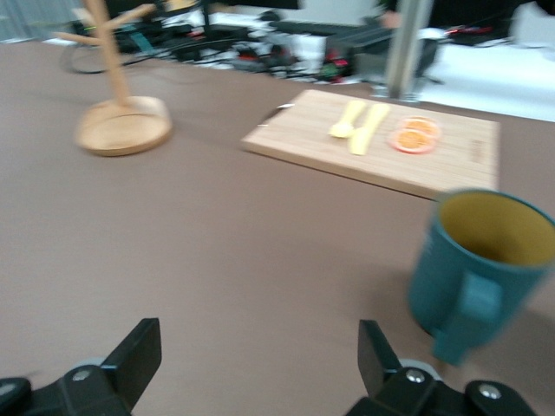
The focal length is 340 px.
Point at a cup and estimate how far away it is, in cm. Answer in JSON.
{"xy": [481, 264], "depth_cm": 20.5}
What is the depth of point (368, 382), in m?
0.13
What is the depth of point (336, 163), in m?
0.44
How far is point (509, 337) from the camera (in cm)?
26.5
